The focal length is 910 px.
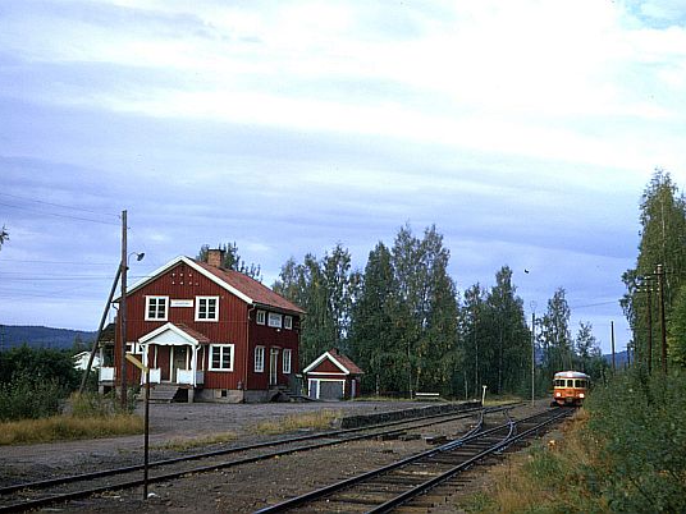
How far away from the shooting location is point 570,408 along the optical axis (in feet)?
201

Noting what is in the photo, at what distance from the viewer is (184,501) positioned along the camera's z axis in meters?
12.7

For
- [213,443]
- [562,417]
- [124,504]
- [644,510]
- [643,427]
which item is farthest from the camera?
[562,417]

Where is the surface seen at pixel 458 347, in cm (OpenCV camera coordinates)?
(977, 761, 7644)

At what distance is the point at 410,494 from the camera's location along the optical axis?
1359 centimetres

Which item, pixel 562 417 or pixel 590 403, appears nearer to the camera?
pixel 590 403

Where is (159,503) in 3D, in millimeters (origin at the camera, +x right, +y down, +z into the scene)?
(-2526, 3390, 12525)

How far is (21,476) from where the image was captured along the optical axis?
49.9 feet

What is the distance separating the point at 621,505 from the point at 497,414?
41.2m

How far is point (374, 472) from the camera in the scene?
16.3m

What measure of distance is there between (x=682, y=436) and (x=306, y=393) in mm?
61461

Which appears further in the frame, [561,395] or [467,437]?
[561,395]

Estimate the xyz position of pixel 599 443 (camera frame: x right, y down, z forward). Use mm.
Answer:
(3978, 2888, 14029)

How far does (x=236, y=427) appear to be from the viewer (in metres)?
29.6

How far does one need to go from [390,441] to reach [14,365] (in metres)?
26.9

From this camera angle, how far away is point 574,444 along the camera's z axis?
1696 cm

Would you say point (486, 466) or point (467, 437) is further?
point (467, 437)

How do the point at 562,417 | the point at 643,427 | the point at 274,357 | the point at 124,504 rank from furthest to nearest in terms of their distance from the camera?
the point at 274,357 → the point at 562,417 → the point at 124,504 → the point at 643,427

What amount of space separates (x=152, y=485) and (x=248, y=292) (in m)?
37.9

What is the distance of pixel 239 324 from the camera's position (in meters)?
50.6

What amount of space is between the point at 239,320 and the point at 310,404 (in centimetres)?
611

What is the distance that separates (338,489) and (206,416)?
22.5 meters

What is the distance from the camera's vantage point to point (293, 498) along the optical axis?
12.9 meters
